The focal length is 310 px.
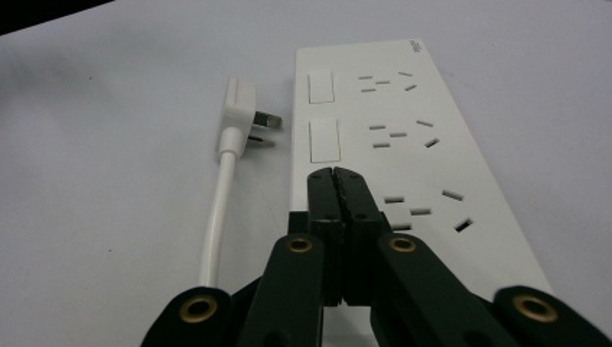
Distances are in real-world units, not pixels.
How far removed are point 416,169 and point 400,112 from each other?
39mm

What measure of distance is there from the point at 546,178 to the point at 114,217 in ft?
0.724

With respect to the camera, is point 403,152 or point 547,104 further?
point 547,104

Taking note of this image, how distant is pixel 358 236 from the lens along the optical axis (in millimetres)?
72

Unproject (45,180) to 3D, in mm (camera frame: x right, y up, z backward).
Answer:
(-156, -4, -186)

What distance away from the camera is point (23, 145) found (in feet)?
0.690

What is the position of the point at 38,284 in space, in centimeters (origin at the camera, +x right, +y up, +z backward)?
(-12.2, -5.1, -14.3)

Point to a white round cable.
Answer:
[218, 217]

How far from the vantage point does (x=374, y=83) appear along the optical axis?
17.8 cm

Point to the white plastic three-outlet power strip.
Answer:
[404, 145]

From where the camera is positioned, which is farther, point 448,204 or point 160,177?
point 160,177

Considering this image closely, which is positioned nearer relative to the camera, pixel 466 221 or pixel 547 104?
pixel 466 221

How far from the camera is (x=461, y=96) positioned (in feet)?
0.662

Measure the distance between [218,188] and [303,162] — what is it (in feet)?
0.129

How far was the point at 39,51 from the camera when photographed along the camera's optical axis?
30.3cm

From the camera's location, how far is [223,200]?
133 mm

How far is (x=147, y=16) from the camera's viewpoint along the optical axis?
1.100 ft

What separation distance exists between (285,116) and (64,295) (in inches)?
5.77

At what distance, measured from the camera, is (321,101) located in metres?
0.170
